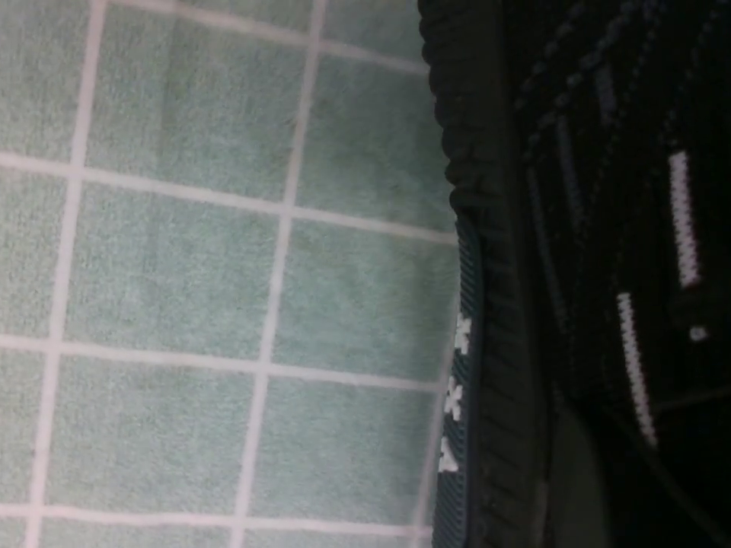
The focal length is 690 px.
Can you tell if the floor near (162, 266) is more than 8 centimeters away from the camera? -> yes
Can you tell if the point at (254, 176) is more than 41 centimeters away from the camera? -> no
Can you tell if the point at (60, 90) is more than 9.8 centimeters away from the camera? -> yes
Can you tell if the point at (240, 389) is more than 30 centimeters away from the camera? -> no
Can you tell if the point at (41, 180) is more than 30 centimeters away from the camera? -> no
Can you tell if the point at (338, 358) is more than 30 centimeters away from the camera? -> no
